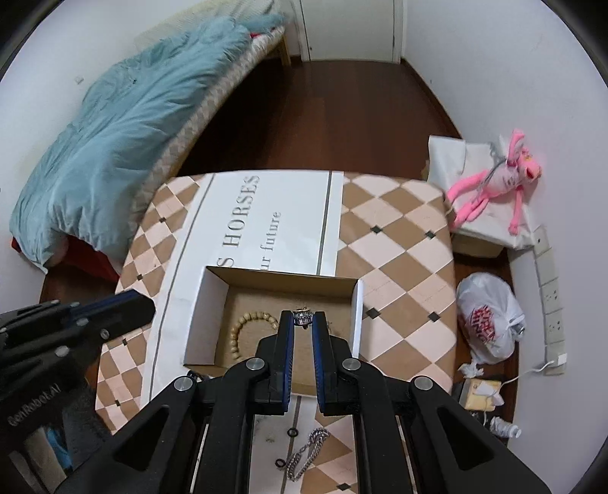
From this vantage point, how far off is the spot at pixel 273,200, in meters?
0.372 m
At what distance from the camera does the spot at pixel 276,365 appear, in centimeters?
8.1 cm
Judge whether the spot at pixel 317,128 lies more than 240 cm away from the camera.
no
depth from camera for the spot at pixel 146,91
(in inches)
20.4 in
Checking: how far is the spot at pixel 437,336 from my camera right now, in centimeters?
25.3 cm
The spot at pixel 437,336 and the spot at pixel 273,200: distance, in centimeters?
31.7 cm
